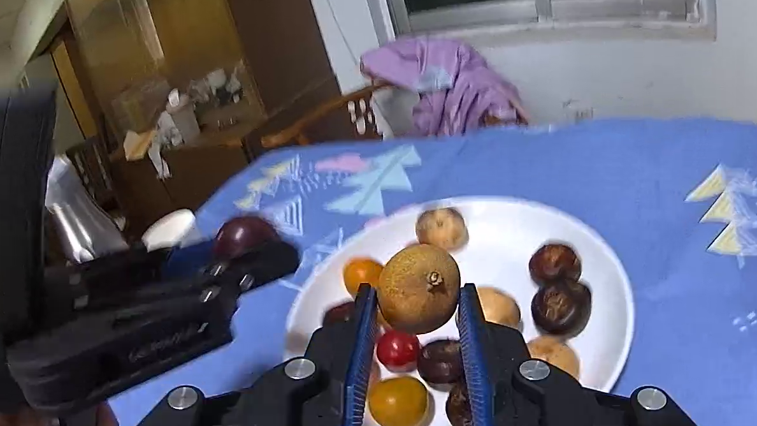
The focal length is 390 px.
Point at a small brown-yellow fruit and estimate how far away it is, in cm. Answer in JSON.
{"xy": [417, 289], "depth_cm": 11.3}
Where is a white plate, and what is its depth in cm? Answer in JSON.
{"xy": [506, 229], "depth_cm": 35.3}
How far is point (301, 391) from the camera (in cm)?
7.1
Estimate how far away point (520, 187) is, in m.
0.423
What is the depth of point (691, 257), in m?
0.280
